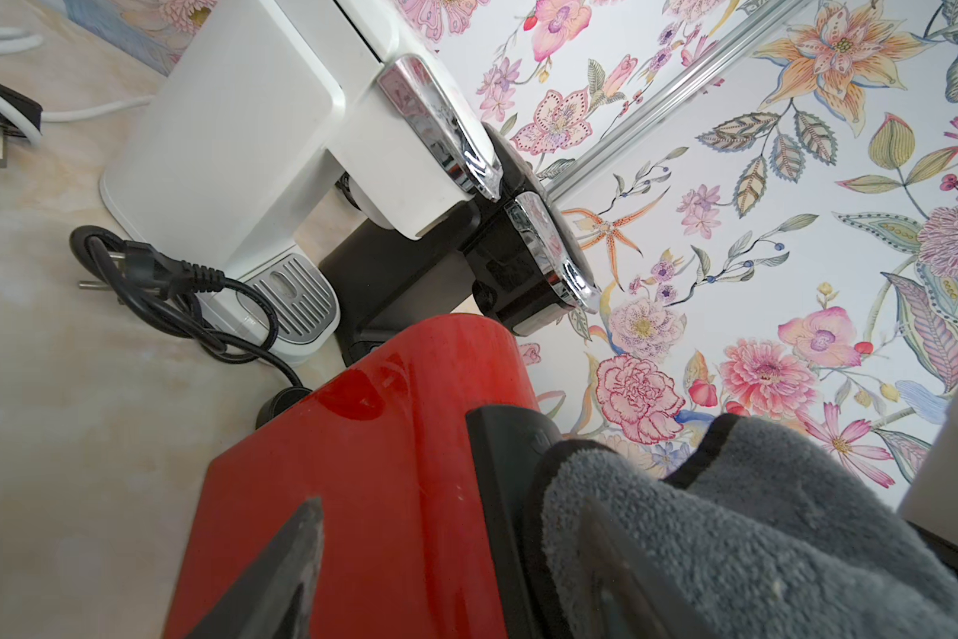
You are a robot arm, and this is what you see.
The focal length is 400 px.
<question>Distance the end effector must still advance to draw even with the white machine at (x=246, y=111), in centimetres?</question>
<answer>approximately 20.6 cm</answer>
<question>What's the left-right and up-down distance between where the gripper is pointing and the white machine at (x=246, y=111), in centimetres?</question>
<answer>left 12.8 cm, then up 7.3 cm</answer>
